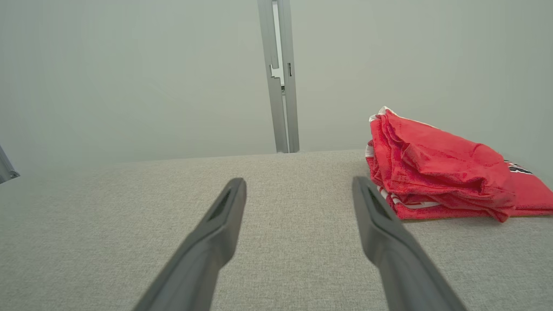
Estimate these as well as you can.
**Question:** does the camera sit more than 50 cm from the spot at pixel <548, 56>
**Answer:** Yes.

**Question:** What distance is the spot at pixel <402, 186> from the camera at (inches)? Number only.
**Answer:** 11.5

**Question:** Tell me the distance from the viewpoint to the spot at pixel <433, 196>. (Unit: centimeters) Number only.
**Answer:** 29.3

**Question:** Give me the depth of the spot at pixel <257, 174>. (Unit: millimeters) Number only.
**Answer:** 448

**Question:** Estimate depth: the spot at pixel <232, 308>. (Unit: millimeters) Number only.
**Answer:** 232

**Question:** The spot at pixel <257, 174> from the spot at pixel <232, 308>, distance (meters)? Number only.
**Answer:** 0.239

